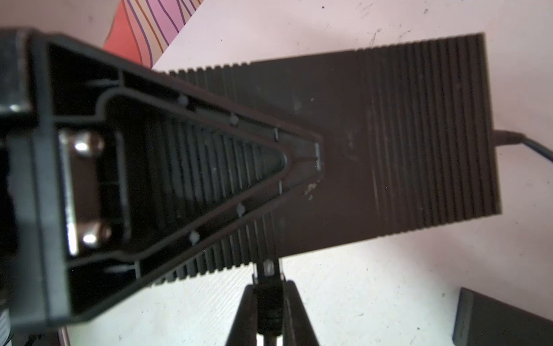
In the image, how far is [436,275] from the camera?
6.76 inches

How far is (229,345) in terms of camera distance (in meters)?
0.065

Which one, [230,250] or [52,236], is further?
[230,250]

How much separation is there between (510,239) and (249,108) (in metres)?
0.200

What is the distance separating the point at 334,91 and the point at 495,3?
0.248 metres

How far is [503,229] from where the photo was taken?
0.544 ft

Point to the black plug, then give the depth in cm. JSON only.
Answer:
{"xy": [268, 303], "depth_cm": 9.0}

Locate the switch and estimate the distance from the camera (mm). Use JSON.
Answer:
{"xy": [394, 139], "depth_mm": 84}

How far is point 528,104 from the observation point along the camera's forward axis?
7.07 inches

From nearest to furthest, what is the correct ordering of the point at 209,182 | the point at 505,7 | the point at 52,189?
the point at 52,189 → the point at 209,182 → the point at 505,7

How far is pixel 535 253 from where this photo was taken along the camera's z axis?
157mm

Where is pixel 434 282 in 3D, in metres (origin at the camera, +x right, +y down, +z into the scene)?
(0.114, 0.073, 0.171)

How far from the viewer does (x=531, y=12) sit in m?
0.196

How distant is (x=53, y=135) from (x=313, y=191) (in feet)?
0.238

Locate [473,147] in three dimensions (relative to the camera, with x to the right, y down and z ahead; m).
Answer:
(0.073, -0.009, 0.087)

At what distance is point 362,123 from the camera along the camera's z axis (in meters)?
0.082

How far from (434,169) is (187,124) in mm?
90

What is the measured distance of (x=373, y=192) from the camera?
0.277ft

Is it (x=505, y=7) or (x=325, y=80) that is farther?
(x=505, y=7)
